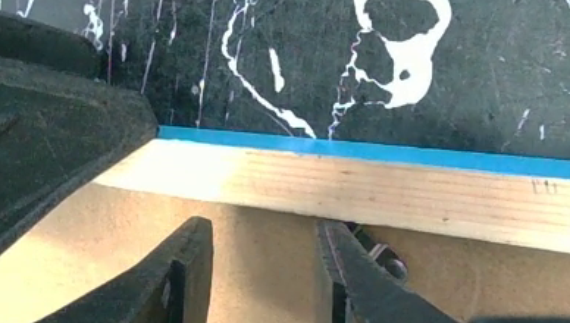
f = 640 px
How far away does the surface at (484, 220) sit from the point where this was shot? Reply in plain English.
The surface at (484, 220) lies at roughly 13cm from the camera.
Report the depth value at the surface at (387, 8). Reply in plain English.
The surface at (387, 8) sits 15cm from the camera.
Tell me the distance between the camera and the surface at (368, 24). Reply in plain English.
The surface at (368, 24) has a depth from the camera of 15cm.
